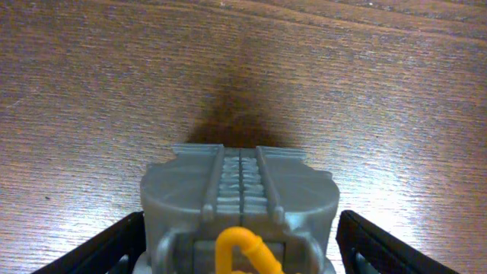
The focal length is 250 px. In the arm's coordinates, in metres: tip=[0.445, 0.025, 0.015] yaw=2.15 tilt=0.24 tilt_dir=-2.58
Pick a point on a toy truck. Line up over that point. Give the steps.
Toy truck: pixel (240, 183)
Spot straight below the gripper: (242, 195)
Gap right in the image ~ -0.001 m
Gap up in the image ~ 0.024 m
Image right, in the arm's axes = (cos(yaw), sin(yaw)) = (cos(2.15), sin(2.15)) = (-0.547, 0.837)
Image up, in the arm's axes = (-sin(yaw), cos(yaw)) = (-0.837, -0.547)
Move = gap right * image right + gap up * image up = -0.001 * (-0.547, 0.837) + 0.024 * (-0.837, -0.547) = (-0.020, -0.014) m
New position = tip + move = (0.445, 0.025) + (-0.020, -0.014) = (0.425, 0.011) m
Distance to move = sqrt((-0.020)**2 + (-0.014)**2) = 0.024 m
Already lined up (within 0.02 m)? 0.024 >= 0.02, so no
